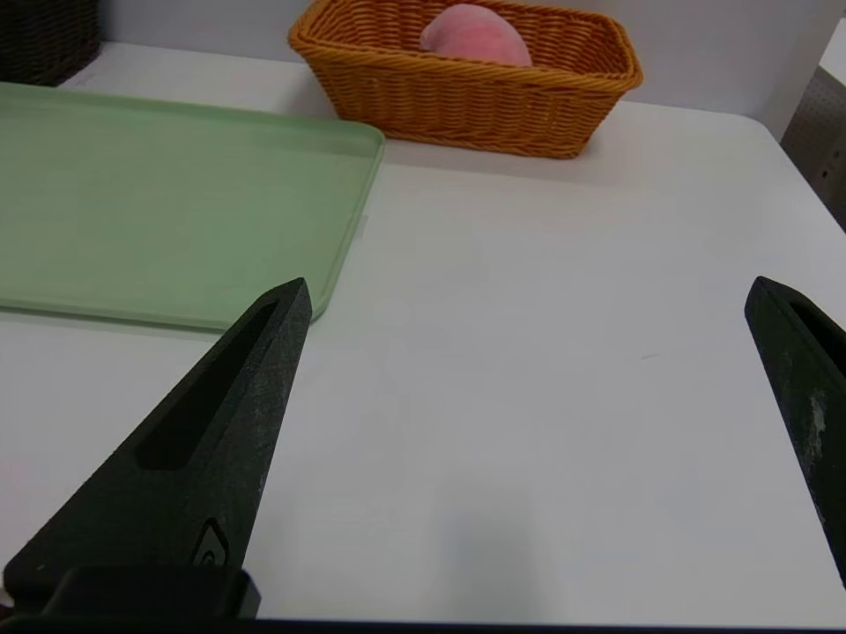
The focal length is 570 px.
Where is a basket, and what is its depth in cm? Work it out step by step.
Position in the image: (439, 99)
Edge pixels: (297, 52), (626, 91)
Span in pixels = sqrt((626 - 297)^2 + (91 - 52)^2) = 331 px
Physical span: about 25.7 cm
Distance = focal length * physical span / span in pixels = 570 * 25.7 / 331 = 44.3 cm
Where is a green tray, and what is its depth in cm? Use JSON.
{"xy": [117, 208], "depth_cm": 39.9}
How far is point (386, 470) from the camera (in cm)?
27.4
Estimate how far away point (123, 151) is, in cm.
45.2
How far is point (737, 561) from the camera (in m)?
0.26
